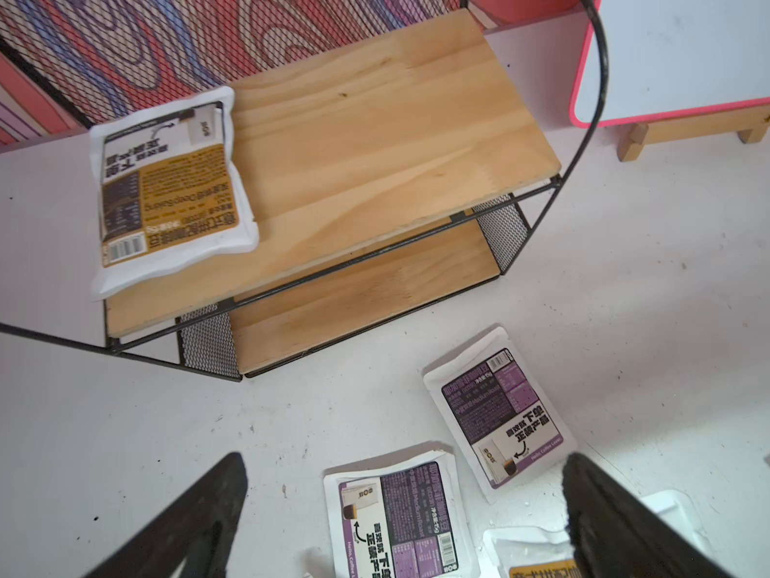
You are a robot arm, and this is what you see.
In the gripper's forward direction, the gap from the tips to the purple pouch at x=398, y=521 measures 0.105 m.
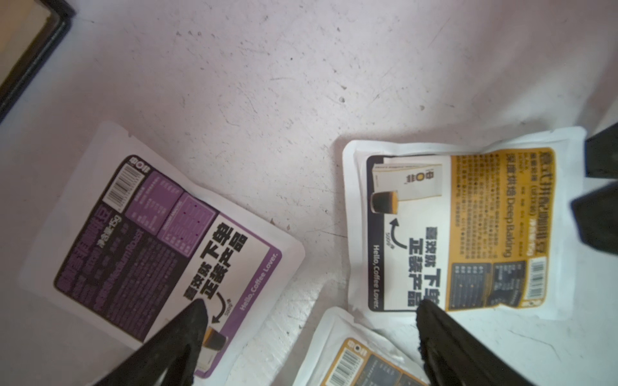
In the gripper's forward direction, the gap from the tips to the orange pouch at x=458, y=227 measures 0.027 m.
